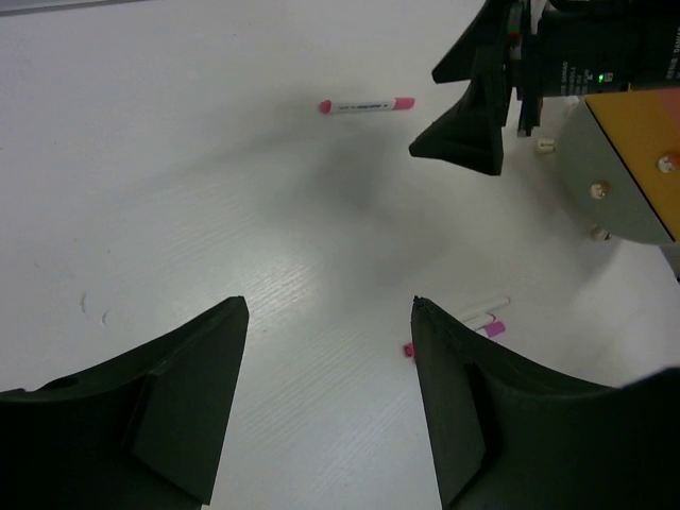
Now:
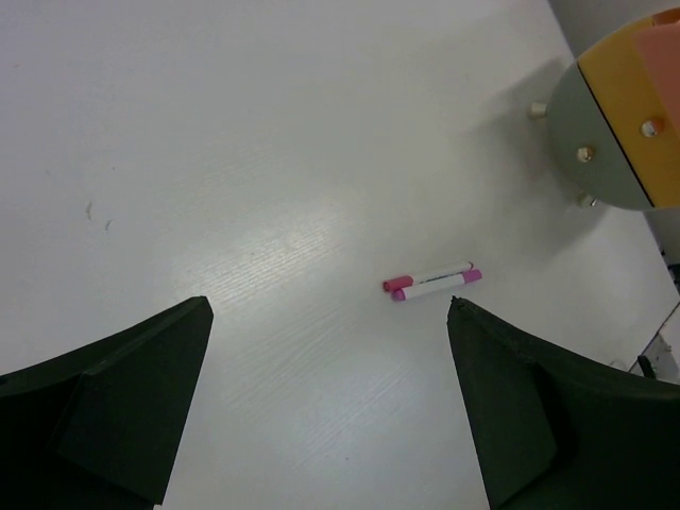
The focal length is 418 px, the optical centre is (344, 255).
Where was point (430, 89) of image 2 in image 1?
hidden
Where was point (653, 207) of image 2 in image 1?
[673, 241]
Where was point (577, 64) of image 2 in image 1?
[585, 101]
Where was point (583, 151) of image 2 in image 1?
[597, 188]
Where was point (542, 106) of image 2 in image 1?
[549, 142]
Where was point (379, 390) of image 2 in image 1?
[408, 468]
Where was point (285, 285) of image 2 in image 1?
[301, 362]
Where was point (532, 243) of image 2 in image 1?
[551, 286]
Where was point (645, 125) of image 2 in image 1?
[662, 161]
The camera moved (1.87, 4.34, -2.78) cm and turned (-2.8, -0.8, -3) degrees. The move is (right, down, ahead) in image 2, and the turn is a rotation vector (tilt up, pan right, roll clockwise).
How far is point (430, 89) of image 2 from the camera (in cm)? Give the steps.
Match in image 1: hidden, so can't triangulate
Depth ~ 51.4 cm
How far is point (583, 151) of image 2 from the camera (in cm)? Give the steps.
Match in image 1: (597, 188)
Lens distortion: small
Corrected for the turn = (597, 188) rotated by (2.8, 0.8, 3) degrees = (611, 180)
Disparity in y = 180 - 151 = 29 px
Pixels from centre = 180 - 255 = -75 px
Depth = (focal length * move down - pixels from centre * move ahead) / disparity = (418 * 4.34 - (-75) * (-2.78)) / 29 = (1814.12 - 208.5) / 29 = 1605.62 / 29 = 55.4 cm
